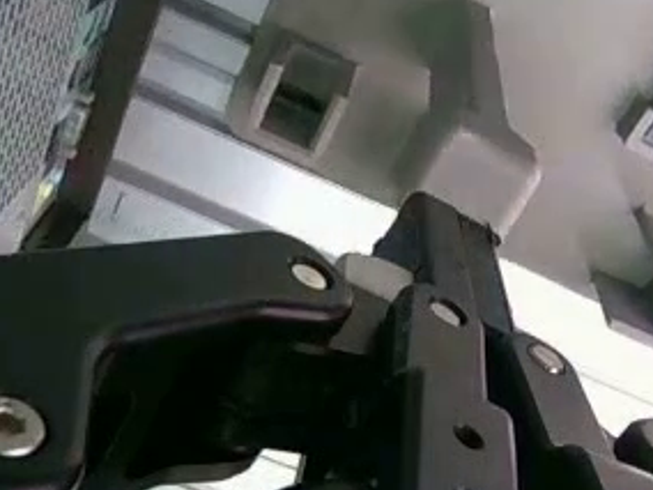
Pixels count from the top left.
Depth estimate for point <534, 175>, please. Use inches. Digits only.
8.8

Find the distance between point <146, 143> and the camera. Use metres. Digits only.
0.388

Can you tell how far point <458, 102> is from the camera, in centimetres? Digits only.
24.9

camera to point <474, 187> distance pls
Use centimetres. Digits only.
22.4

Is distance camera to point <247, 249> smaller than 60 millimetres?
No.

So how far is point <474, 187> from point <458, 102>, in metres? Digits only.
0.035

